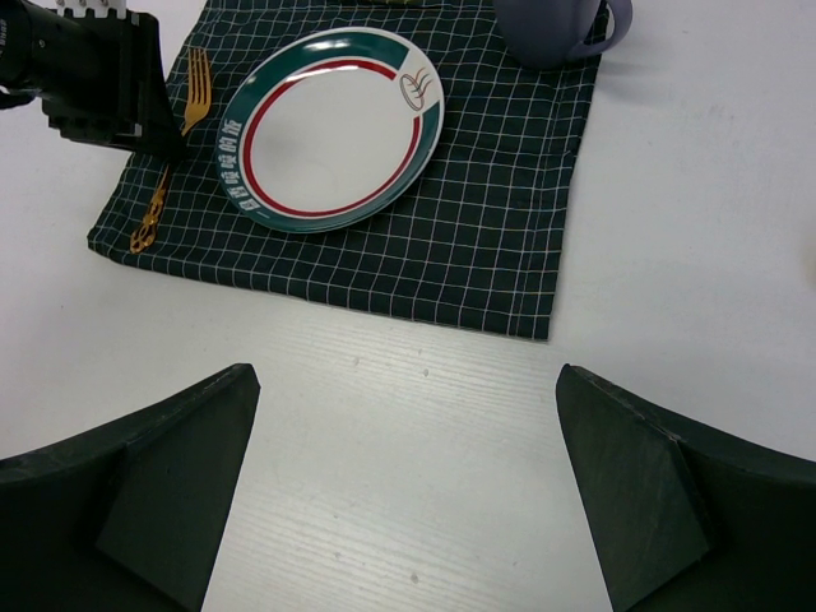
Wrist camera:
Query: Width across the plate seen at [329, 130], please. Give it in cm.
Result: roughly 19.8 centimeters
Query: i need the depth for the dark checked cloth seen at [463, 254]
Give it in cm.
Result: Looks like 37.2 centimeters.
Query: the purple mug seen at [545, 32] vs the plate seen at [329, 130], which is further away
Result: The plate is farther.
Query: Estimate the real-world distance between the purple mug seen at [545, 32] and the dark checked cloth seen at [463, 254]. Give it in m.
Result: I'd say 0.171 meters.
